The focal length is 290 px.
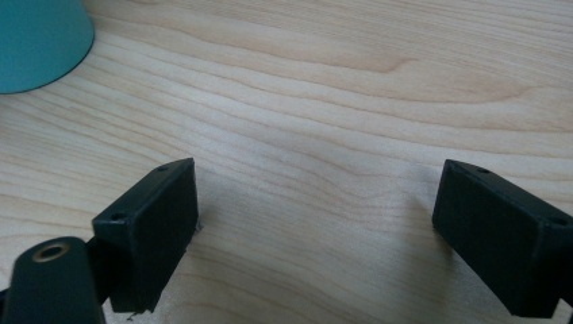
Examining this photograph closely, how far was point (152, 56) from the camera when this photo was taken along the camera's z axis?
13.8 cm

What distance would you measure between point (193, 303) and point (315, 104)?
0.086 metres

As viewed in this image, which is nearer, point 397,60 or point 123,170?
point 123,170

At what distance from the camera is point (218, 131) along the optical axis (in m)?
0.118

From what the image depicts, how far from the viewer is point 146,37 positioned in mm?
145

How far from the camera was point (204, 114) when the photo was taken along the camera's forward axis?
0.401ft

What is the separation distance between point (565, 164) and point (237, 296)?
0.418ft

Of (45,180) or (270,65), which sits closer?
(45,180)

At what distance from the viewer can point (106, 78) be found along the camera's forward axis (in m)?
0.132

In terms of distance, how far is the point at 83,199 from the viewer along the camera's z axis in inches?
4.15

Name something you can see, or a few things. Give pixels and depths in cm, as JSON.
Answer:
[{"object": "wooden table", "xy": [352, 81], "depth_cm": 12.9}]

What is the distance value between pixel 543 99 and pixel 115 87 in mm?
185

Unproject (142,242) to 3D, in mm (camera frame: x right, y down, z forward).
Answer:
(-30, 17, 60)

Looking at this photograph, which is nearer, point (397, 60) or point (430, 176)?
point (430, 176)

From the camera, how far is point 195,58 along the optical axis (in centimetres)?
13.7

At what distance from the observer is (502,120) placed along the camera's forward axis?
118 mm

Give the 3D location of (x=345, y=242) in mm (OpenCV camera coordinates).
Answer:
(20, 27, 97)

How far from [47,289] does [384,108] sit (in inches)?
4.61
